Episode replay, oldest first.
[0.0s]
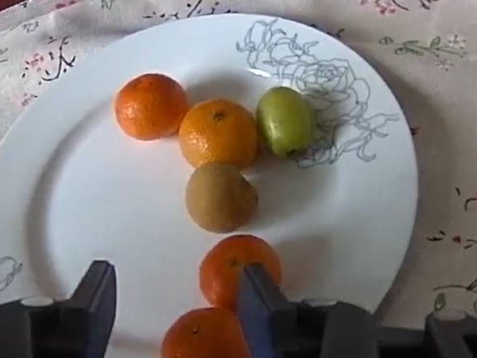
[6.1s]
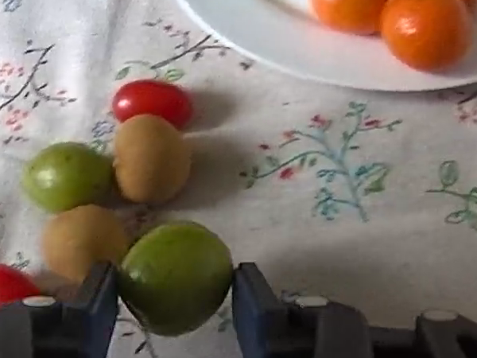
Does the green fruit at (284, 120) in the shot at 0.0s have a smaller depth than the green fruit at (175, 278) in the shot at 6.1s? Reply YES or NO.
NO.

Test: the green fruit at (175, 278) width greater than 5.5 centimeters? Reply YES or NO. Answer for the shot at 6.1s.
NO.

